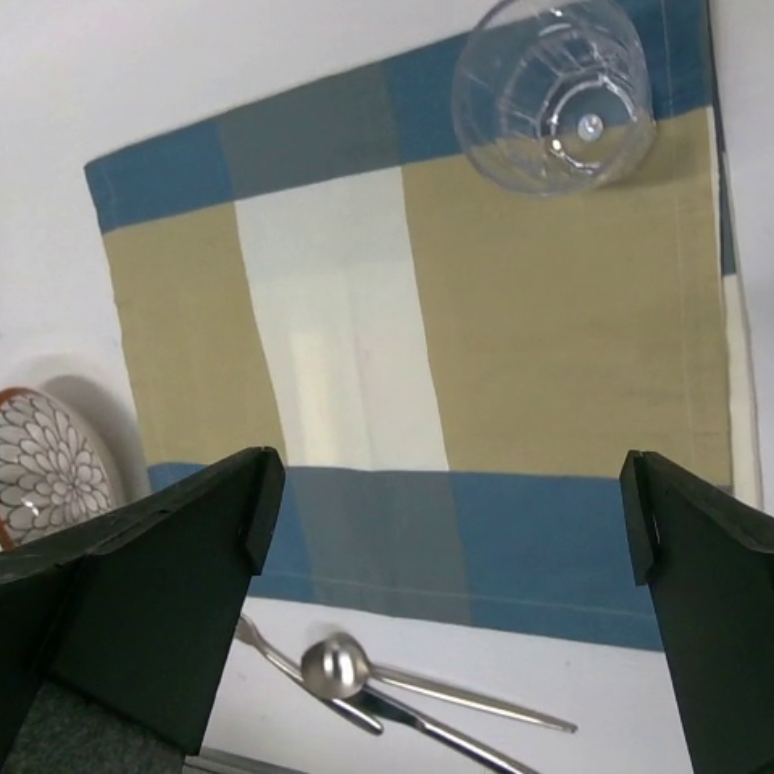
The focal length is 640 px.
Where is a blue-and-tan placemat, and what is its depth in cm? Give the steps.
Location: (453, 350)
Endpoints: (394, 57), (429, 618)
Apparent size = √((429 - 394)² + (618 - 57)²) = 562 px
Physical size ≈ 36.8 cm
Distance = focal length × physical size / apparent size = 640 × 36.8 / 562 = 41.9 cm
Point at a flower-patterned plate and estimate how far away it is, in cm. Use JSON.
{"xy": [45, 471], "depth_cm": 60.6}
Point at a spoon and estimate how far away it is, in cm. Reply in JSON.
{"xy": [339, 668], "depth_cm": 47.5}
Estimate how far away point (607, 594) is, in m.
0.39
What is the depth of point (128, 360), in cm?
52.9
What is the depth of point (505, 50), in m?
0.30
